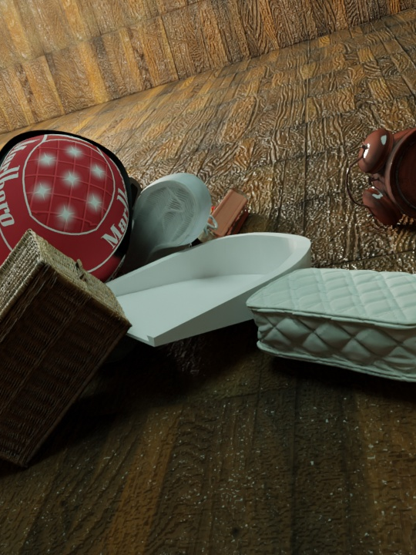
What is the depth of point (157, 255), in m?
1.040
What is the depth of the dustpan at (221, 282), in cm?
78.3
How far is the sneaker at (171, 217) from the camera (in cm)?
92.5
